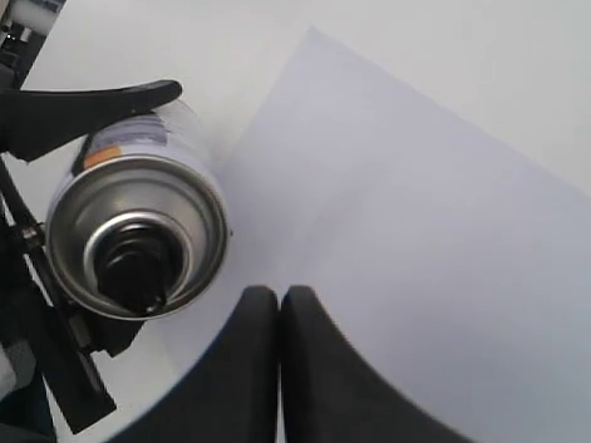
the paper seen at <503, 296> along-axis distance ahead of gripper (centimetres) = 10
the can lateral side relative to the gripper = left
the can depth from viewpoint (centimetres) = 18
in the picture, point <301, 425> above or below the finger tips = below
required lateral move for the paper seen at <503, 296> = right
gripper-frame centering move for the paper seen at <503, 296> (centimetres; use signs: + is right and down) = [8, 4]
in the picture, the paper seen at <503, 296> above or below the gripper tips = above
